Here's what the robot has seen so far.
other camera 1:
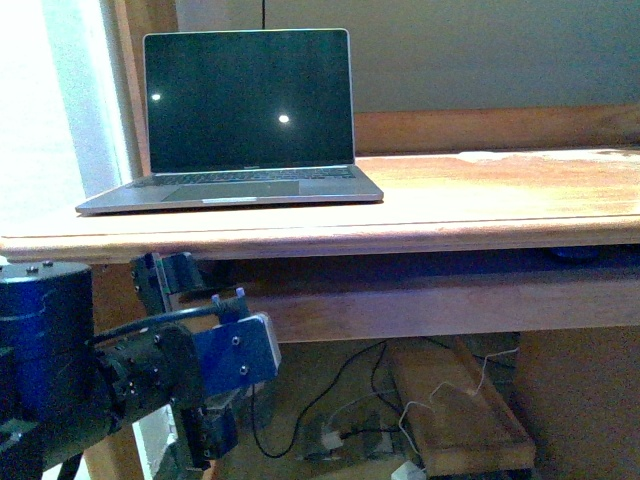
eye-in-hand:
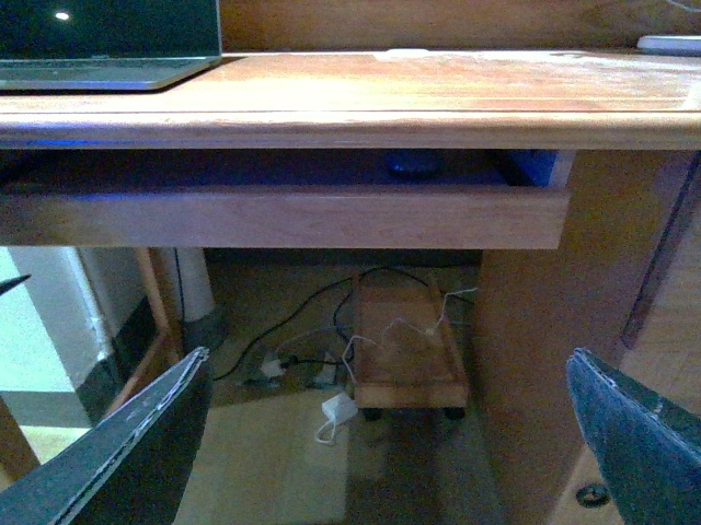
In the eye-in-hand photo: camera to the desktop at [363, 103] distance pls 35.2 cm.
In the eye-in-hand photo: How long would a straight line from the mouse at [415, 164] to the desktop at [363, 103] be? 6.6 cm.
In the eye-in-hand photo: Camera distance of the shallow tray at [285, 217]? 34.5 cm.
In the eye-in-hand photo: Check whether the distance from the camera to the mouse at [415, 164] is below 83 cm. Yes.
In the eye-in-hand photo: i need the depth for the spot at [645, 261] 40.0 cm.
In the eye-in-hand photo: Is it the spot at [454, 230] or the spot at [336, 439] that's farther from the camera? The spot at [336, 439].
